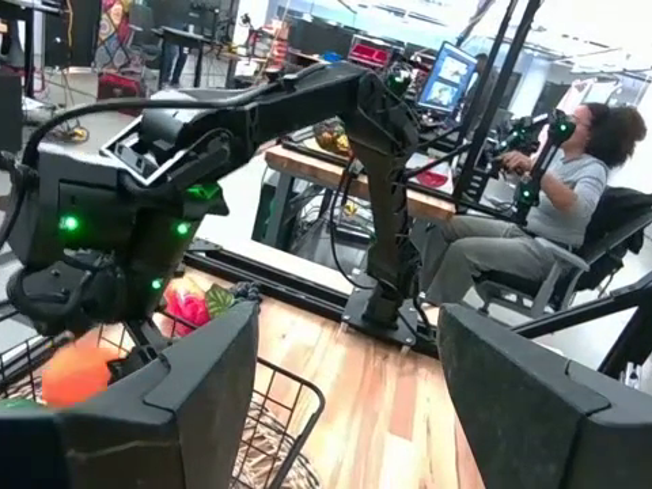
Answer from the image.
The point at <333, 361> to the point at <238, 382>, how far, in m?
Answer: 0.58 m
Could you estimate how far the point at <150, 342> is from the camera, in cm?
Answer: 34 cm
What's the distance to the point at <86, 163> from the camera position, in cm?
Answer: 29 cm
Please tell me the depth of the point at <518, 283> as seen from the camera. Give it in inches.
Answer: 65 in
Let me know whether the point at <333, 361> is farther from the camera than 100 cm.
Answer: no
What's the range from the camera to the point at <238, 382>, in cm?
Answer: 8 cm
